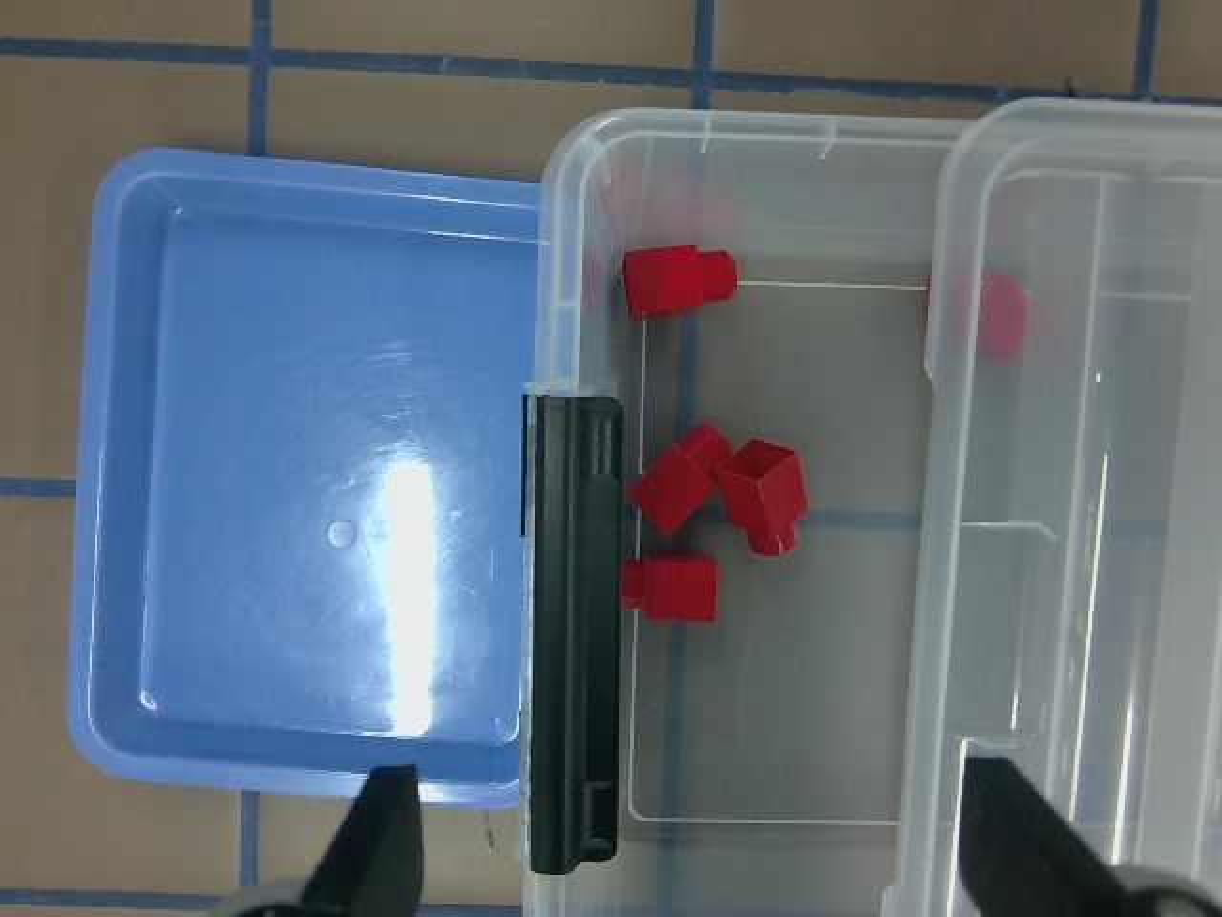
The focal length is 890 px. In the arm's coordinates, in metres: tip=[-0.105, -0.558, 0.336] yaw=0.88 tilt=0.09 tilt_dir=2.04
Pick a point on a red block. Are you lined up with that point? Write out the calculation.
Red block: at (673, 587)
Going straight down, the gripper lands at: (623, 548)
Gap right in the image ≈ 0.025 m
Gap up in the image ≈ -0.017 m
Image right, in the arm's axes = (cos(yaw), sin(yaw)) = (cos(0.88), sin(0.88)) = (0.637, 0.771)
Image up, in the arm's axes = (-sin(yaw), cos(yaw)) = (-0.771, 0.637)
Move = gap right × image right + gap up × image up = 0.025 × (0.637, 0.771) + (-0.017) × (-0.771, 0.637) = (0.029, 0.008) m
New position = tip + move = (-0.105, -0.558) + (0.029, 0.008) = (-0.076, -0.550) m
Length of the move = √(0.029² + 0.008²) = 0.030 m
Lined up (within 0.02 m)? 0.030 ≥ 0.02, so no
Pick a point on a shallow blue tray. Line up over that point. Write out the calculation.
Shallow blue tray: at (298, 583)
Going straight down, the gripper lands at: (623, 548)
Gap right in the image ≈ -0.181 m
Gap up in the image ≈ -0.016 m
Image right, in the arm's axes = (cos(yaw), sin(yaw)) = (cos(0.88), sin(0.88)) = (0.637, 0.771)
Image up, in the arm's axes = (-sin(yaw), cos(yaw)) = (-0.771, 0.637)
Move = gap right × image right + gap up × image up = -0.181 × (0.637, 0.771) + (-0.016) × (-0.771, 0.637) = (-0.103, -0.150) m
New position = tip + move = (-0.105, -0.558) + (-0.103, -0.150) = (-0.208, -0.708) m
Length of the move = √((-0.103)² + (-0.150)²) = 0.182 m
Already lined up (within 0.02 m)? 0.182 ≥ 0.02, so no
